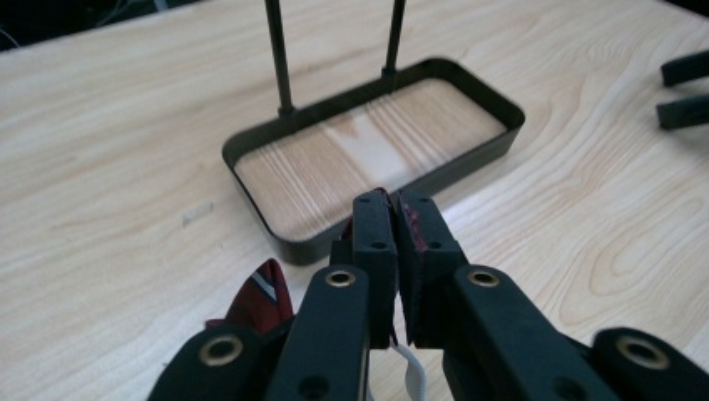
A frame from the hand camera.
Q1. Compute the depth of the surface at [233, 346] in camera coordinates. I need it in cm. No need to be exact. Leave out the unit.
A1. 6

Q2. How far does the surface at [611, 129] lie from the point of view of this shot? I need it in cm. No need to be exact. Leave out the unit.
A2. 29

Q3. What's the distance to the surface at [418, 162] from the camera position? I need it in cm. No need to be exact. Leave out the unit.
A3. 26

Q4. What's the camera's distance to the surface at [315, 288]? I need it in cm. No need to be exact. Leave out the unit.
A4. 7

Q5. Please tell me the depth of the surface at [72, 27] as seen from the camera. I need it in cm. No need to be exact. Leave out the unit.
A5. 126

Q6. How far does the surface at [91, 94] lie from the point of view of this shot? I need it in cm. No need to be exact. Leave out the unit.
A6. 31

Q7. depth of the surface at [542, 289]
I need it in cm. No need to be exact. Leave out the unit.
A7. 21

